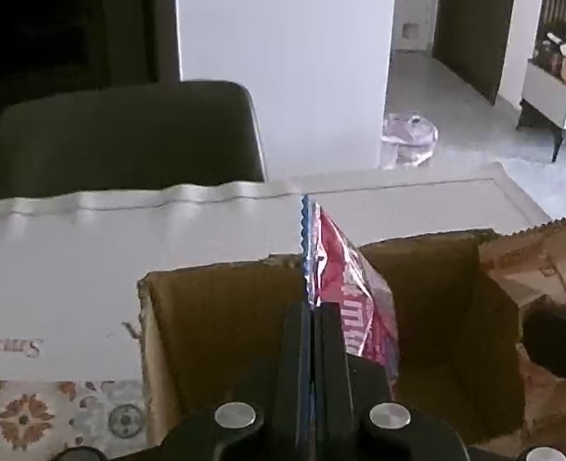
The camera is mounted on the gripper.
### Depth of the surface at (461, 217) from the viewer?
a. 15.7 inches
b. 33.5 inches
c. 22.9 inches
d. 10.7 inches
c

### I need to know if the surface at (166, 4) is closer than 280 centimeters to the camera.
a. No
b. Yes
b

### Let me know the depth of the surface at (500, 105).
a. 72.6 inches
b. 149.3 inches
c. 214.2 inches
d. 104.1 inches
d

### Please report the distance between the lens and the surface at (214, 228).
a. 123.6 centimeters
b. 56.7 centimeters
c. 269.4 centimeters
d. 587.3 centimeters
b

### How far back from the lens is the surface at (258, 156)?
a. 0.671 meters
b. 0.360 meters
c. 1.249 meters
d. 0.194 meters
a

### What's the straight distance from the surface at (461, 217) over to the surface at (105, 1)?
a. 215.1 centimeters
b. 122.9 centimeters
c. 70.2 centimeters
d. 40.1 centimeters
b

